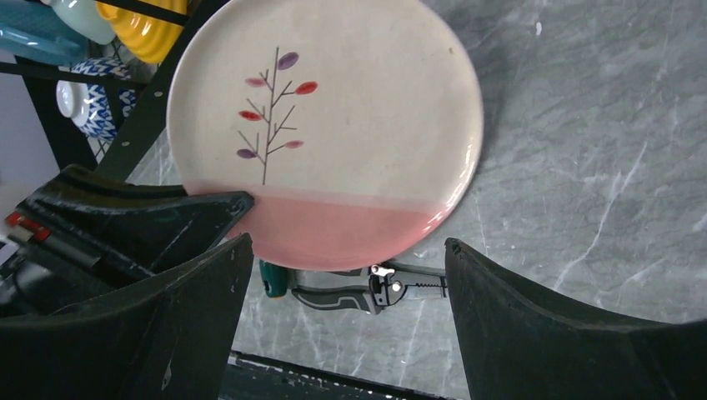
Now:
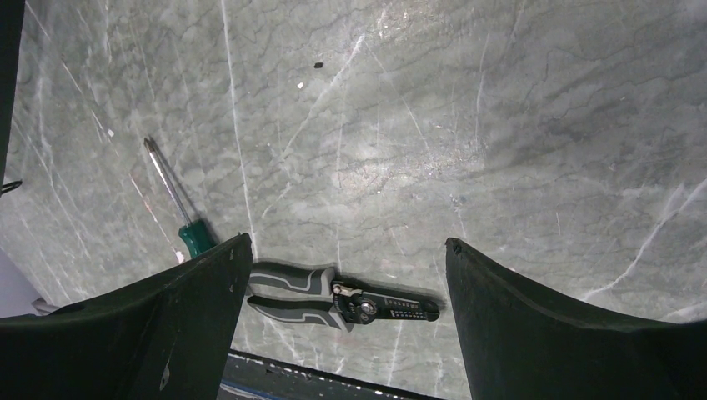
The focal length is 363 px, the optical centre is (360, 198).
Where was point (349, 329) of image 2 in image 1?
[377, 313]
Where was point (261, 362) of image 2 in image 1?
[280, 370]
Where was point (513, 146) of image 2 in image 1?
[513, 149]
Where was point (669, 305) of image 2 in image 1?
[626, 271]
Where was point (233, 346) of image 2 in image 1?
[259, 351]
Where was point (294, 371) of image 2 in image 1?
[311, 377]
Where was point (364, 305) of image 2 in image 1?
[394, 285]
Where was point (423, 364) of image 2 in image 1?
[435, 354]
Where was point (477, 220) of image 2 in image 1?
[488, 205]
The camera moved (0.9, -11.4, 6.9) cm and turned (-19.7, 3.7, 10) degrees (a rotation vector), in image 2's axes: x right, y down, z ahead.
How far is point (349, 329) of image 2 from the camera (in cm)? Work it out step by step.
Same point in image 1: (377, 313)
Lens distortion: small
Without the rotation = (377, 313) rotated by (19.7, -3.7, -10) degrees = (361, 183)
Parallax in y = 183 − 329 = -146 px
Pixels from centre = 183 − 198 = -15 px
Depth = (focal length × move down − pixels from centre × move ahead) ÷ parallax = (363 × (-11.4) − (-15) × 6.9) ÷ (-146) = (-4138.2 − (-103.5)) ÷ (-146) = -4034.7 ÷ (-146) = 27.6 cm
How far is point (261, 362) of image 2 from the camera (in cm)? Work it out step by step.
Same point in image 1: (280, 370)
Lens distortion: small
Without the rotation = (280, 370) rotated by (19.7, -3.7, -10) degrees = (282, 248)
Parallax in y = 248 − 362 = -114 px
Pixels from centre = 248 − 198 = 50 px
Depth = (focal length × move down − pixels from centre × move ahead) ÷ parallax = (363 × (-11.4) − 50 × 6.9) ÷ (-114) = (-4138.2 − 345) ÷ (-114) = -4483.2 ÷ (-114) = 39.3 cm
